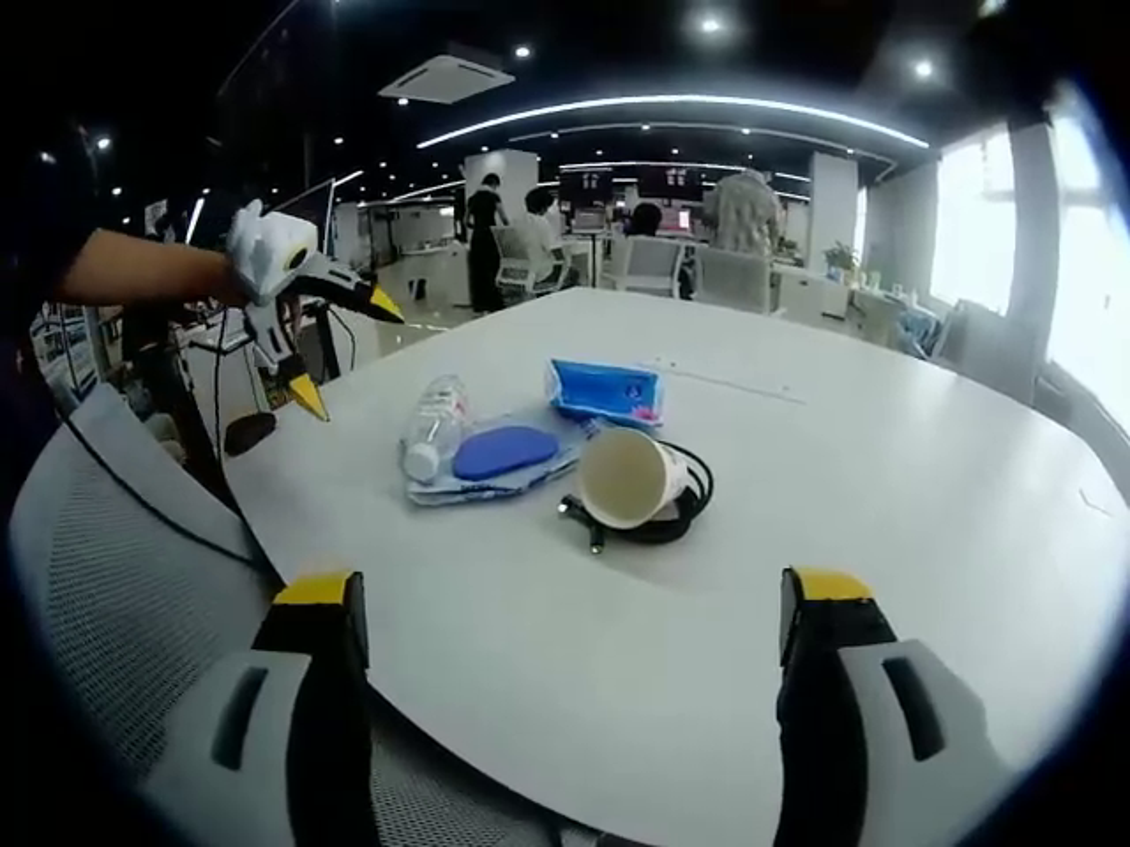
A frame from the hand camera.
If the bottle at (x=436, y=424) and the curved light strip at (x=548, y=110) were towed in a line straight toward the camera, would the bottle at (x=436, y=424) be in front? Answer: yes
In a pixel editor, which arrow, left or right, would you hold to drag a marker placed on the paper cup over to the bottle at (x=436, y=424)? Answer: left
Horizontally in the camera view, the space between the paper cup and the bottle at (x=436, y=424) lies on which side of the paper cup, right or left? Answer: left
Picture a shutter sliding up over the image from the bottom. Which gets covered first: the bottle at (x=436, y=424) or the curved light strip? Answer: the bottle
